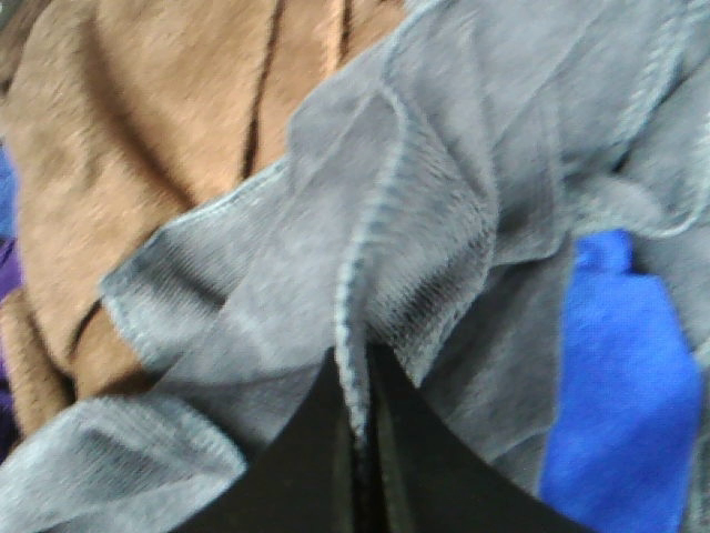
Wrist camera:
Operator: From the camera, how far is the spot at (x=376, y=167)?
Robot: About 12.4 cm
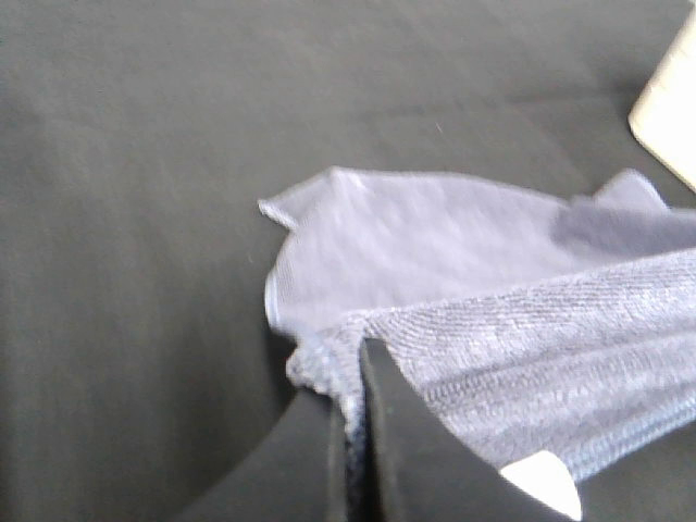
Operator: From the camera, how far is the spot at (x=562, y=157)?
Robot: About 45.0 cm
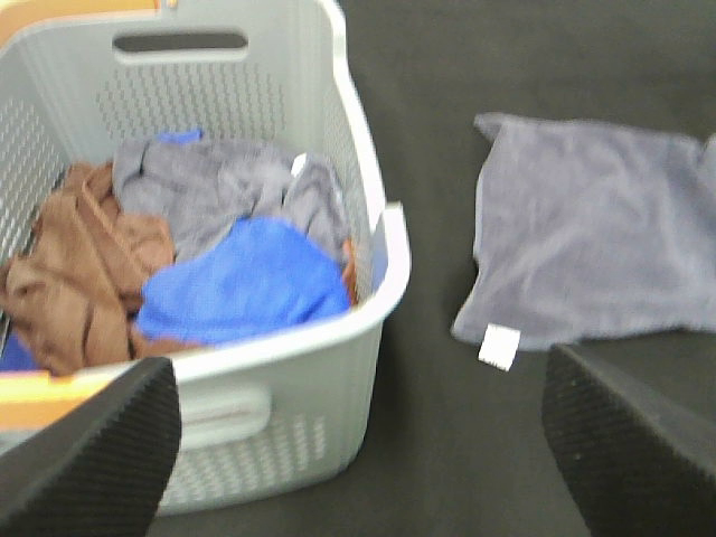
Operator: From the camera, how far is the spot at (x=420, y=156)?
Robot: About 60.8 cm
